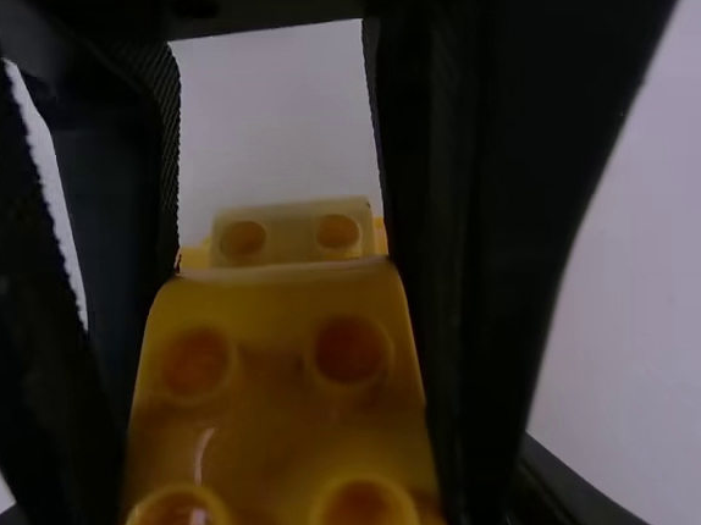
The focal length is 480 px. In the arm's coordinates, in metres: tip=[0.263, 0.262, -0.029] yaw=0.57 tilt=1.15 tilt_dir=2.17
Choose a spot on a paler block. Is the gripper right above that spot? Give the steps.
Paler block: pixel (290, 231)
Where the gripper would land: (315, 433)
Error right in the image ~ -0.002 m
Error up in the image ~ 0.024 m
Image right, in the arm's axes = (cos(yaw), sin(yaw)) = (cos(0.57), sin(0.57)) = (0.842, 0.540)
Image up, in the arm's axes = (-sin(yaw), cos(yaw)) = (-0.540, 0.842)
Move = error right * image right + error up * image up = -0.002 * (0.842, 0.540) + 0.024 * (-0.540, 0.842) = (-0.015, 0.019) m
Goal = tip + move = (0.263, 0.262) + (-0.015, 0.019) = (0.248, 0.281) m
Distance to move = sqrt((-0.015)**2 + 0.019**2) = 0.024 m
Lined up (within 0.02 m)? 0.024 >= 0.02, so no
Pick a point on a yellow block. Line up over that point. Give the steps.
Yellow block: pixel (272, 435)
Where the gripper would land: (315, 433)
Error right in the image ~ -0.003 m
Error up in the image ~ -0.014 m
Image right, in the arm's axes = (cos(yaw), sin(yaw)) = (cos(0.57), sin(0.57)) = (0.842, 0.540)
Image up, in the arm's axes = (-sin(yaw), cos(yaw)) = (-0.540, 0.842)
Move = error right * image right + error up * image up = -0.003 * (0.842, 0.540) + (-0.014) * (-0.540, 0.842) = (0.005, -0.013) m
Goal = tip + move = (0.263, 0.262) + (0.005, -0.013) = (0.268, 0.249) m
Distance to move = sqrt(0.005**2 + (-0.013)**2) = 0.014 m
Lined up before moving (within 0.02 m)? 0.014 < 0.02, so yes
